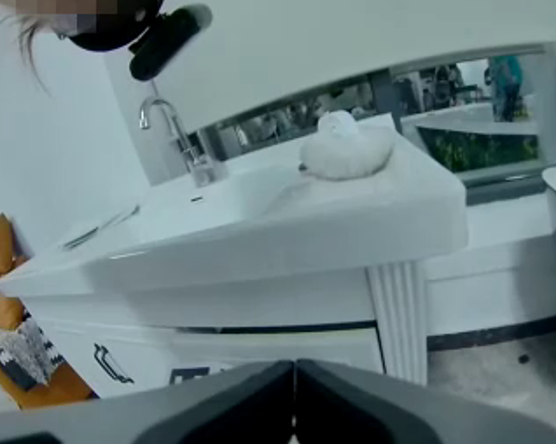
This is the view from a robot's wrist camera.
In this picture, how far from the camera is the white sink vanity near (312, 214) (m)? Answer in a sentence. Measured from the camera, the white sink vanity near (312, 214) is 0.178 meters away.
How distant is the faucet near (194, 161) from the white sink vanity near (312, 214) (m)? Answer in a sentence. The real-world distance between the white sink vanity near (312, 214) and the faucet near (194, 161) is approximately 0.582 meters.
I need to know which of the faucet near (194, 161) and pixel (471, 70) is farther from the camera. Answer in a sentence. Of the pair the faucet near (194, 161) and pixel (471, 70), the one farther out is pixel (471, 70).
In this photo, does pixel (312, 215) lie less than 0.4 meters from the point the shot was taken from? Yep.
